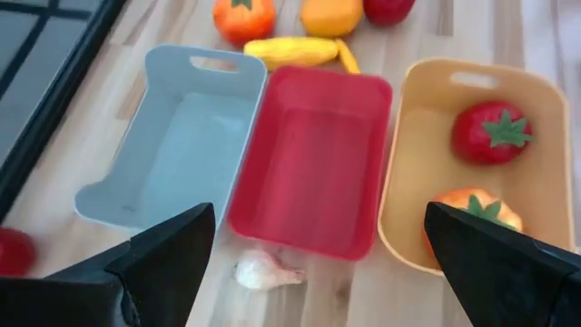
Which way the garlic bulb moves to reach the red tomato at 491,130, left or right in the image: right.
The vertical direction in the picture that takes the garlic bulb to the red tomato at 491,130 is up.
